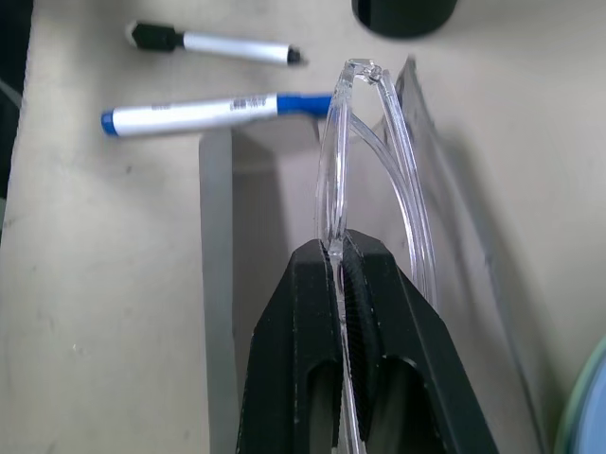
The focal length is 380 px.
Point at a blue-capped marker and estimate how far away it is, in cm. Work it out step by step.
Position in the image: (182, 117)
Edges: (215, 100), (217, 126)
Span in the image = √((217 - 215)² + (126 - 100)²) = 26 px
True span ≈ 1.4 cm
Depth = focal length · true span / span in the image = 380 · 1.4 / 26 = 20.5 cm
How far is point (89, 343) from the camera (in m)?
0.17
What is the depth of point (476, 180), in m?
0.17
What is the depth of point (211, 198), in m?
0.18
